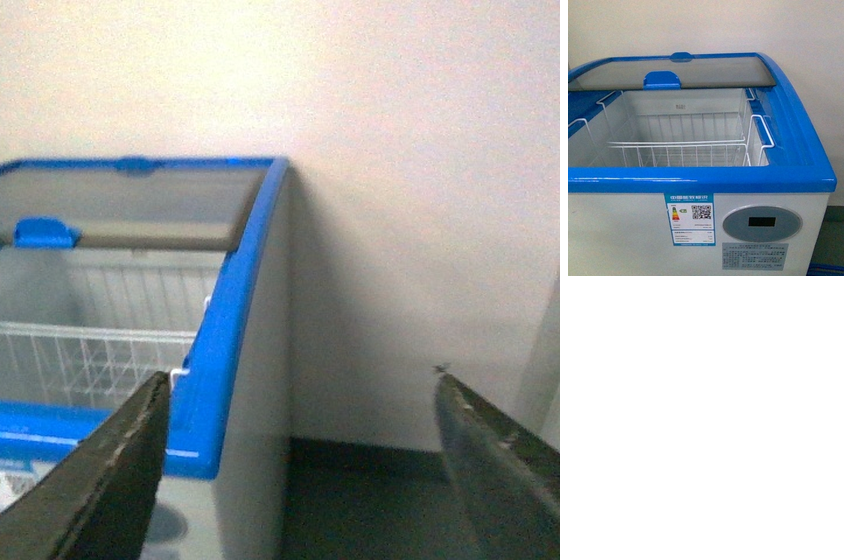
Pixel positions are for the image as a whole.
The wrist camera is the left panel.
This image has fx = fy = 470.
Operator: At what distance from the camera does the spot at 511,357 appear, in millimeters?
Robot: ~796 mm.
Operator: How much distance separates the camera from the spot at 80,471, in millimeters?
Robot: ~68 mm.
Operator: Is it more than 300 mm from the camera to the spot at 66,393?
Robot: Yes.
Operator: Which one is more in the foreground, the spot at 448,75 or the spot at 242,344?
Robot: The spot at 242,344.
